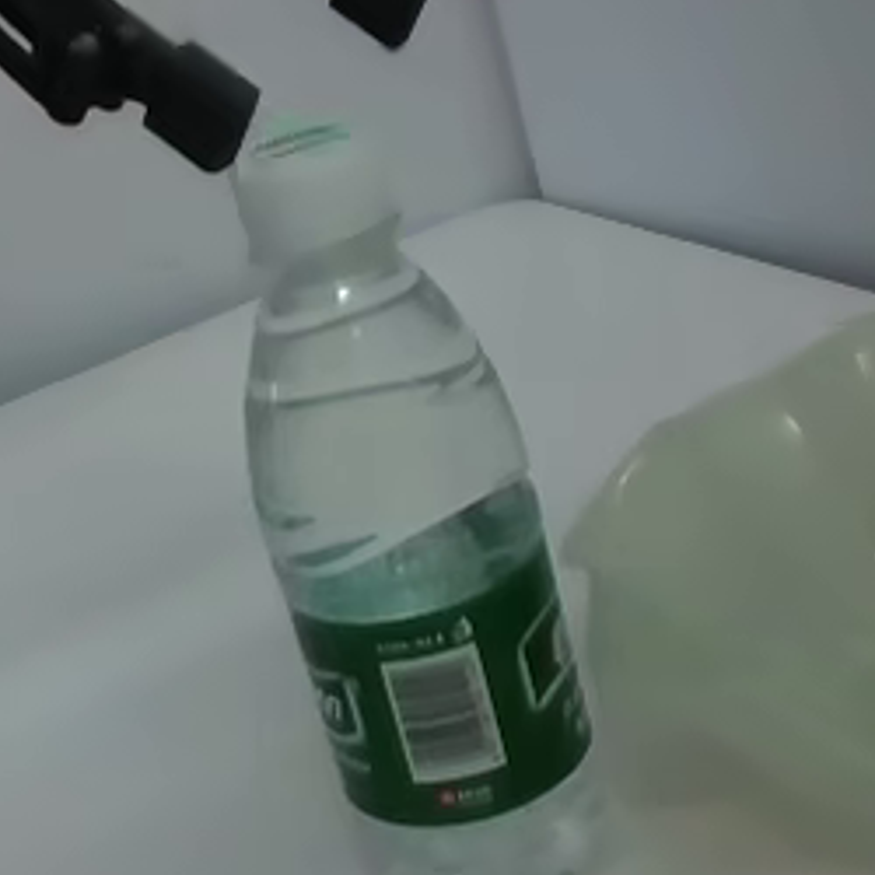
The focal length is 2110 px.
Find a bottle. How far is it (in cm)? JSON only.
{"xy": [421, 586], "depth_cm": 44.2}
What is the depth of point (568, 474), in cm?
68.2
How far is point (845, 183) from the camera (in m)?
0.755
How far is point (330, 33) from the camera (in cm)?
90.2
